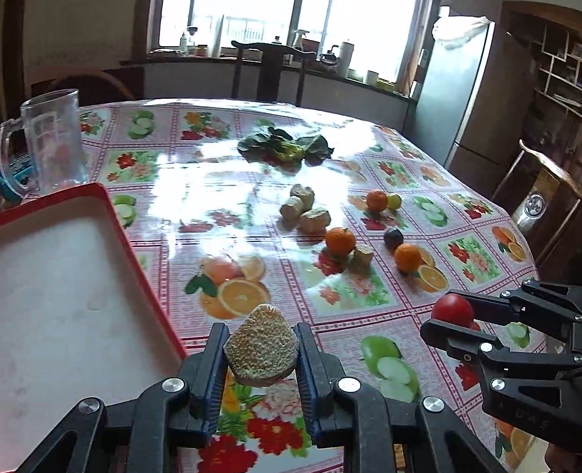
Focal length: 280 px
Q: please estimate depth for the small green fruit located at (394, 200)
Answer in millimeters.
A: approx. 447 mm
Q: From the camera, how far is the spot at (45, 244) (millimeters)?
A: approx. 229 mm
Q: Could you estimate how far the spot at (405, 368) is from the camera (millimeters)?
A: approx. 225 mm
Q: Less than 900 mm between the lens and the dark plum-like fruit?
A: yes
